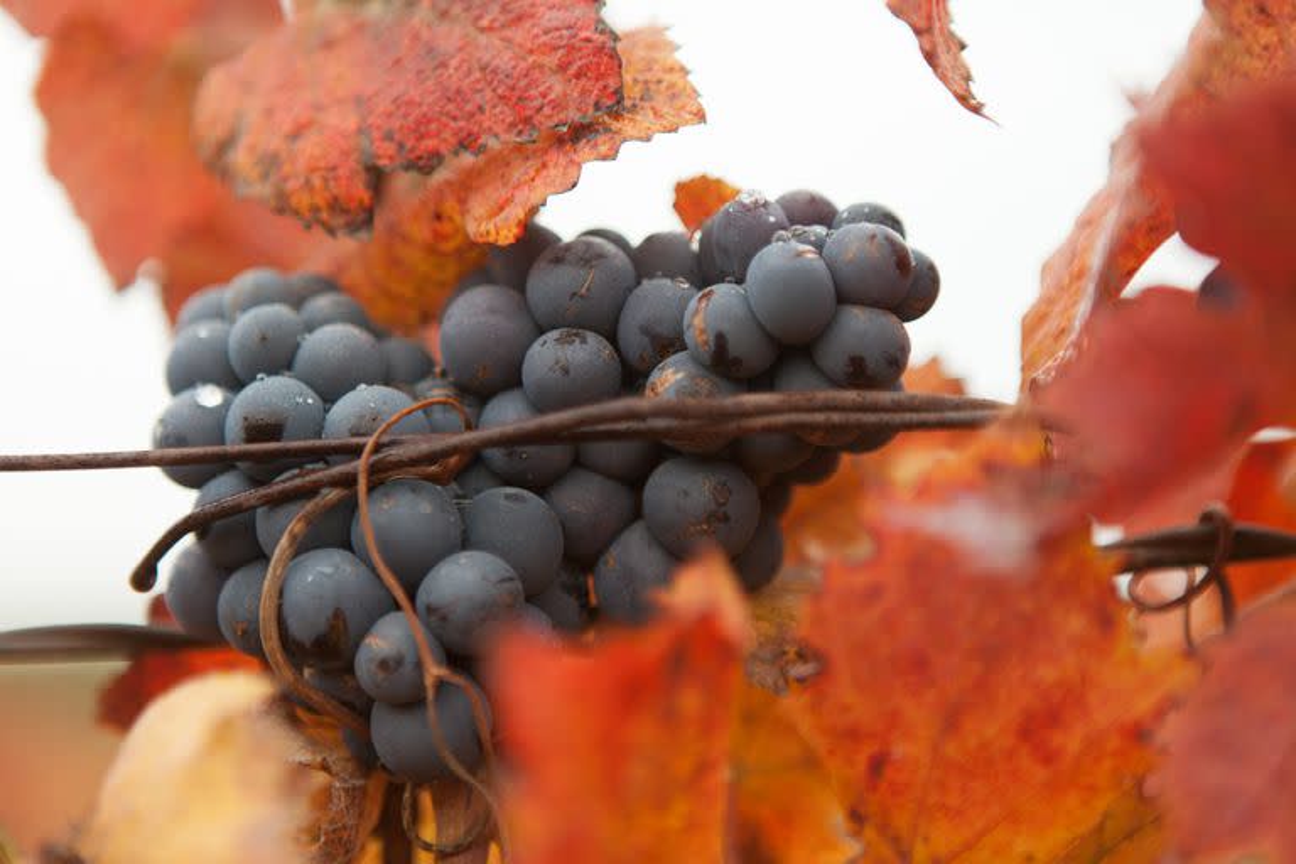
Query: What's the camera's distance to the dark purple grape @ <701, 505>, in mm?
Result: 209
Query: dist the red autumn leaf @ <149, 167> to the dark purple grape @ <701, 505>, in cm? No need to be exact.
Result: 13
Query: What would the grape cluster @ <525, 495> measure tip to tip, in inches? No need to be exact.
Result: 4
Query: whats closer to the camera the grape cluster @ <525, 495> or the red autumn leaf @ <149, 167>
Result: grape cluster
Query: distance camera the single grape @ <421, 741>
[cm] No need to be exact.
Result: 20
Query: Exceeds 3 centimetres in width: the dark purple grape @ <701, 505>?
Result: Nope
